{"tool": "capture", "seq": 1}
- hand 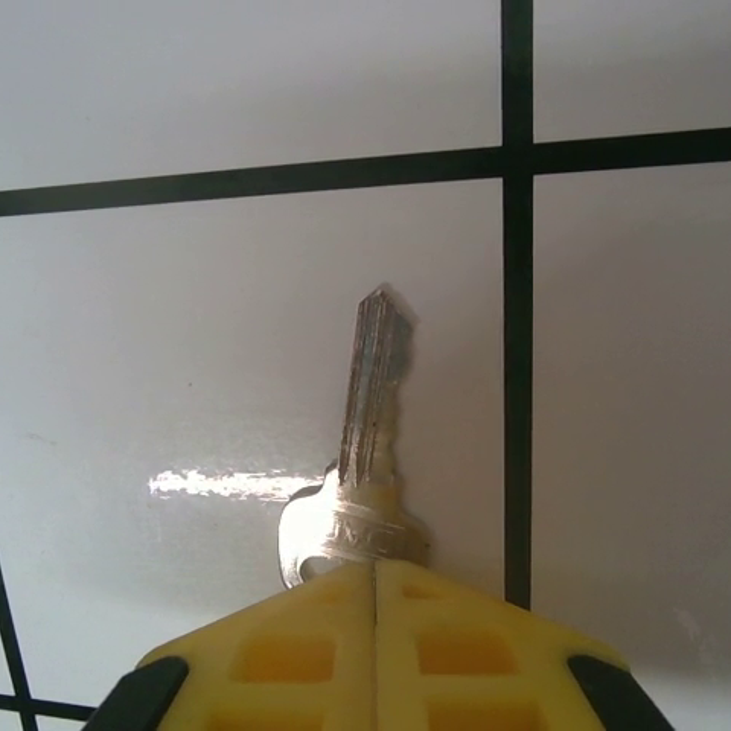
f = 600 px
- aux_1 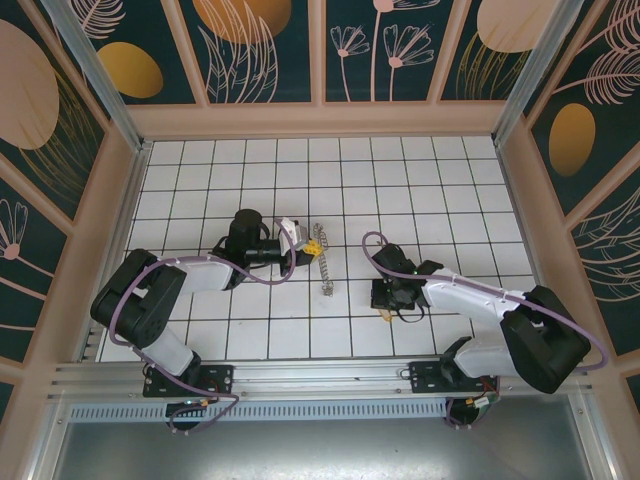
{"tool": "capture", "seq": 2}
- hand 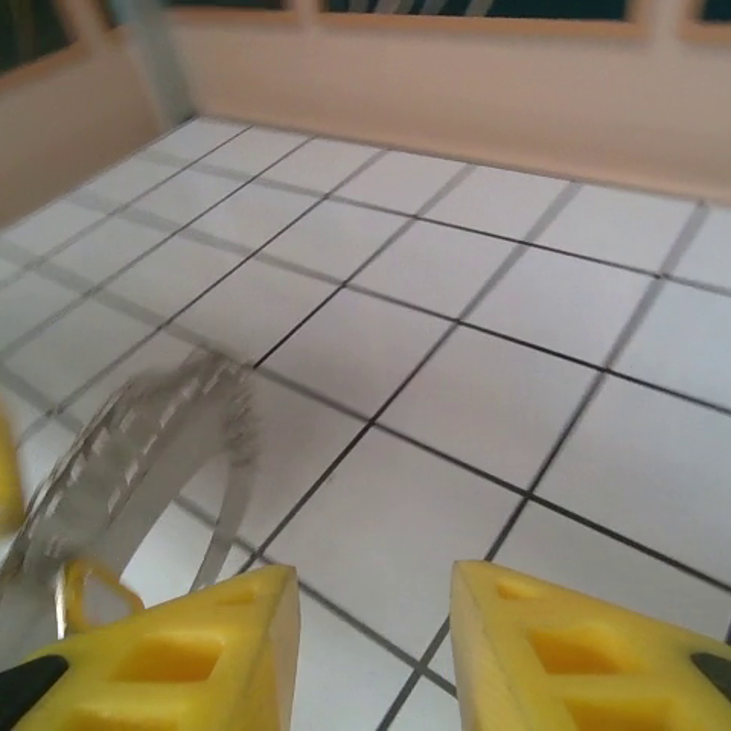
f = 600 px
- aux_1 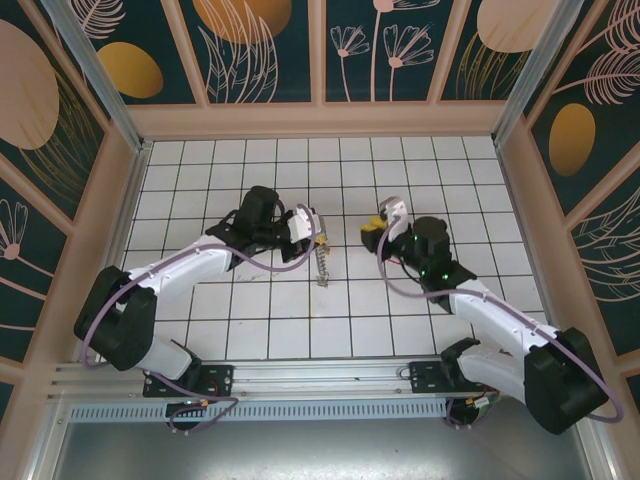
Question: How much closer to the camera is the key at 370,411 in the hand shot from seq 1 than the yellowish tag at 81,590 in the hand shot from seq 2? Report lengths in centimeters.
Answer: 7 centimetres

